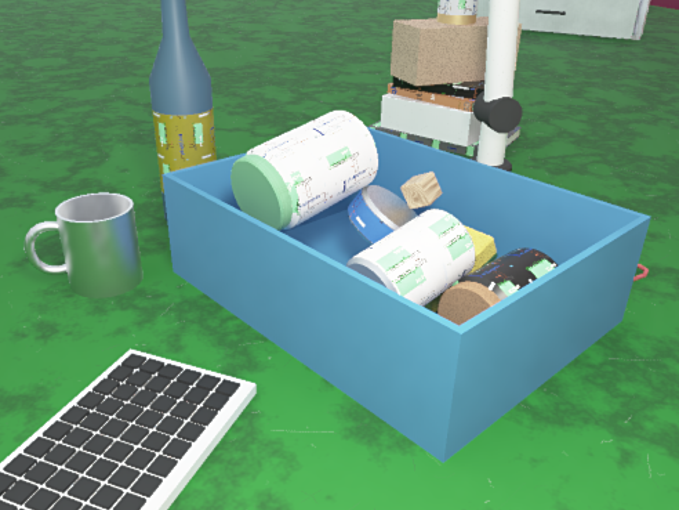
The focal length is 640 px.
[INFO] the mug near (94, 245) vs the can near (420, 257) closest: The can
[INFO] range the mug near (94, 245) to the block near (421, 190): 35.1 cm
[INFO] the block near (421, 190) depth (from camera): 70.2 cm
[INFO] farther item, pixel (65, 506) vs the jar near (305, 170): The jar near (305, 170)
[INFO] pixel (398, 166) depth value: 83.8 cm
